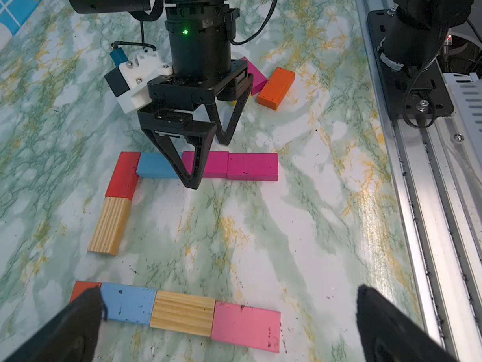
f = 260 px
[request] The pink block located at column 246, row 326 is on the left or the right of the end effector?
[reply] right
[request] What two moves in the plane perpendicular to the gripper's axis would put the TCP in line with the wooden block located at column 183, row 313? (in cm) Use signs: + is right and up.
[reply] (-3.7, -15.0)
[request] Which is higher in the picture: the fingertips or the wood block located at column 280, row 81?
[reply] The wood block located at column 280, row 81
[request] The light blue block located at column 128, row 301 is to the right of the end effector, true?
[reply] No
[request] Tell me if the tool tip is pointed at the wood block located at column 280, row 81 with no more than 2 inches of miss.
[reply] No
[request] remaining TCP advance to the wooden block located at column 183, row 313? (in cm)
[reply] 9.5
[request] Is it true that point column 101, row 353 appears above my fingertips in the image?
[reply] No
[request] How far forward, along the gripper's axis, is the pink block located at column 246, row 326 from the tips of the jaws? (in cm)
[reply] 8.1
